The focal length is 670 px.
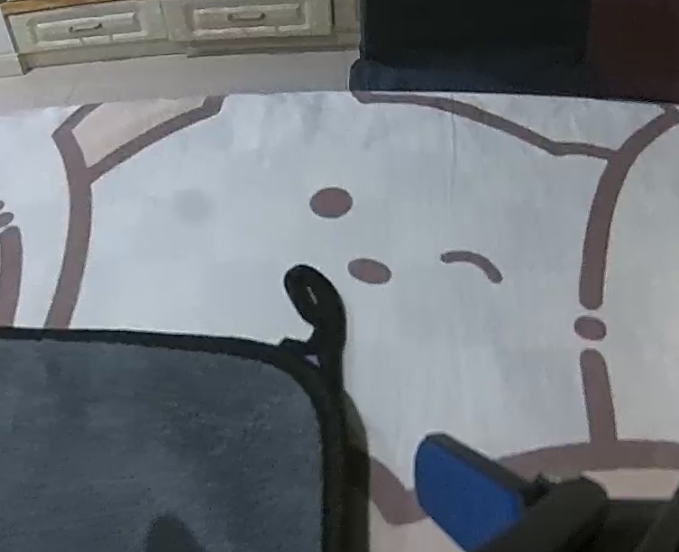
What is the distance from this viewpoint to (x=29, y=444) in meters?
0.21

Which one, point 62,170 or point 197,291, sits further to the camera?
point 62,170

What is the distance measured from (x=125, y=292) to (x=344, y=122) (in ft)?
0.50

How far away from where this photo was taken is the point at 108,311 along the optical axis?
0.27 metres

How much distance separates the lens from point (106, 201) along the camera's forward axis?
0.32 metres

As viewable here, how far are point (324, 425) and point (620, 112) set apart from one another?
0.27 m

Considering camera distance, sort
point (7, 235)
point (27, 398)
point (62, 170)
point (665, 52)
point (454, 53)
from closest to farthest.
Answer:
point (27, 398)
point (7, 235)
point (62, 170)
point (454, 53)
point (665, 52)

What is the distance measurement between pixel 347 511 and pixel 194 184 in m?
0.18

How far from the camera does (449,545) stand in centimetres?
20.3

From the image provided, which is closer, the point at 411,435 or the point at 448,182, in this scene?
the point at 411,435

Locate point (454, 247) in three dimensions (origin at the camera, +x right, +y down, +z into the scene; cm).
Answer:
(5.1, -1.2, 29.2)

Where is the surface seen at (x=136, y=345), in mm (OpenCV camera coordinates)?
(-77, 27, 248)

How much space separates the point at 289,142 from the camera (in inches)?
13.56

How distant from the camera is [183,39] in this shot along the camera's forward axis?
73.46 inches

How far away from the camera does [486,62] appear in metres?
1.01

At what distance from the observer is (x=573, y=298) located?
27.3 centimetres

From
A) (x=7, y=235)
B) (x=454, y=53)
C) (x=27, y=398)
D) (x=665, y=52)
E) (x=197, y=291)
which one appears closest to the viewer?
(x=27, y=398)

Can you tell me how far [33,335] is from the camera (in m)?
0.25

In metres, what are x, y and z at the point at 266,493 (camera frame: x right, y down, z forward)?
(-0.022, 0.069, 0.204)

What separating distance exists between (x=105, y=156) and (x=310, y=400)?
0.629 ft

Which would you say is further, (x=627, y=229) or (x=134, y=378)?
(x=627, y=229)

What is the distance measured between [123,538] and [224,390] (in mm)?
65

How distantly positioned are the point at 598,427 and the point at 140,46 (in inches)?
75.98
